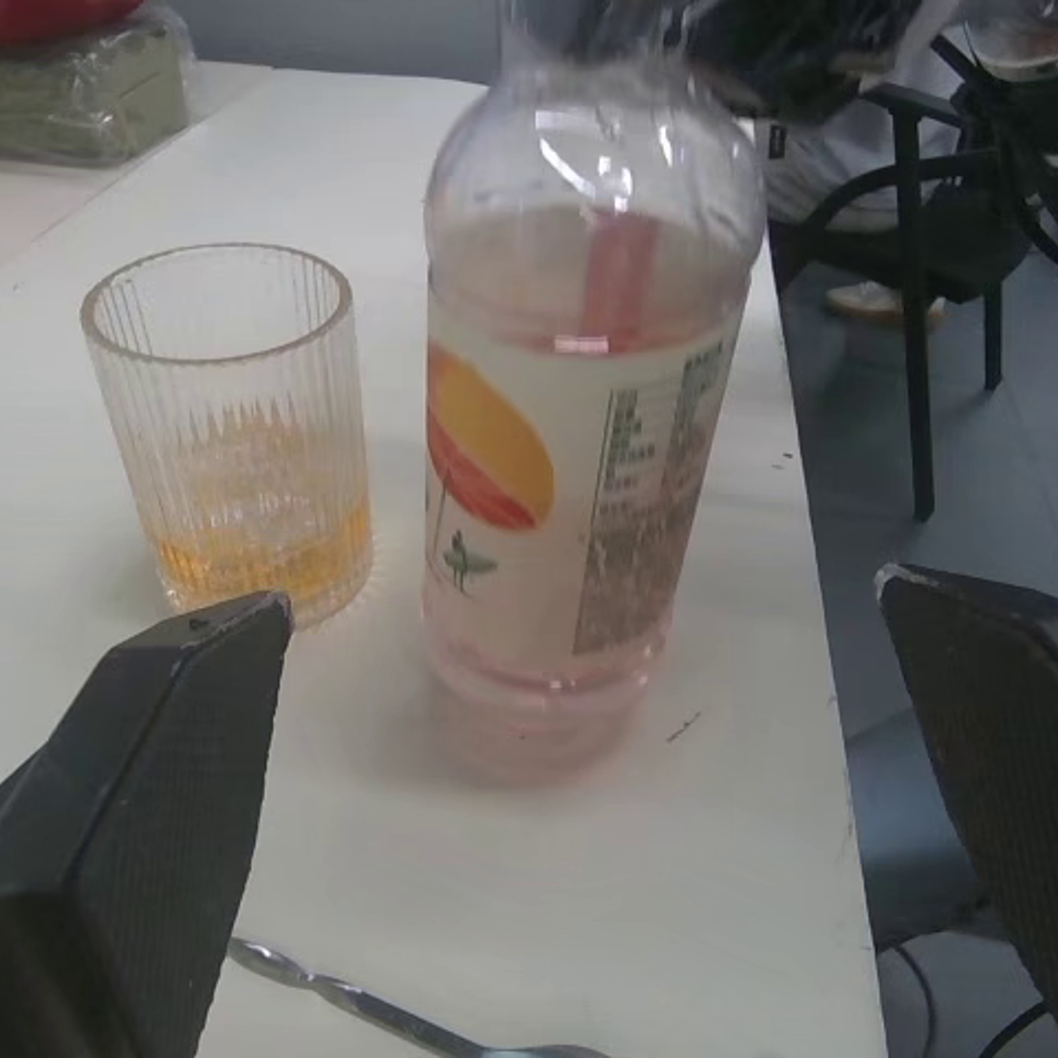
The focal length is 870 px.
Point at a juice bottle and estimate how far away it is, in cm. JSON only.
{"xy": [591, 208], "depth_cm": 14.6}
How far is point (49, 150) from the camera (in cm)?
50.7
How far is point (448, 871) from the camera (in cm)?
20.4
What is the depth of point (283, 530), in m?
0.231
